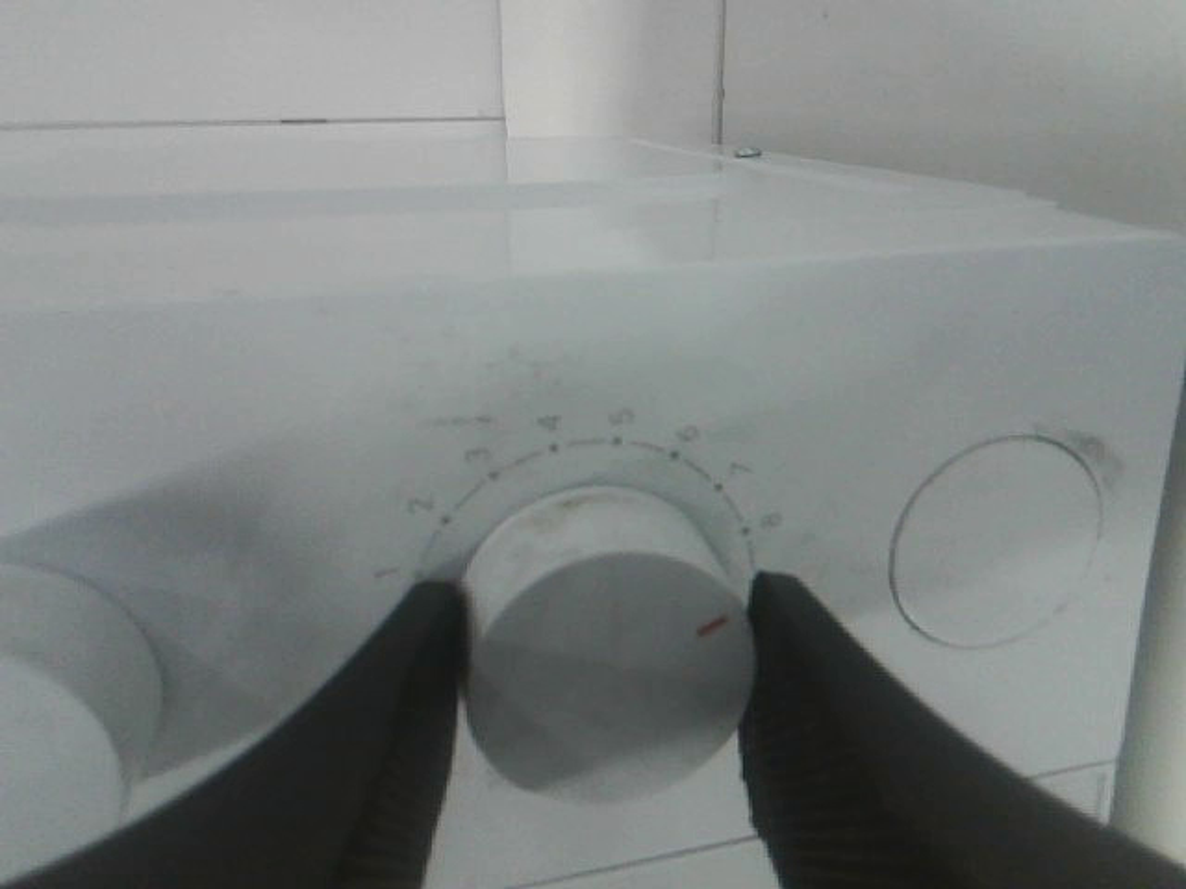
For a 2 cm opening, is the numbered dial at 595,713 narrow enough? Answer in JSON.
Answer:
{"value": false}
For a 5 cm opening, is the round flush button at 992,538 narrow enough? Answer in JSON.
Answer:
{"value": true}
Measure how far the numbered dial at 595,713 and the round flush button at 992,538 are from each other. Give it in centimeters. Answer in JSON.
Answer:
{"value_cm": 6.8}
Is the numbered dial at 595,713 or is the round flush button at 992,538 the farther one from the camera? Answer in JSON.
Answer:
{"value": "round flush button"}
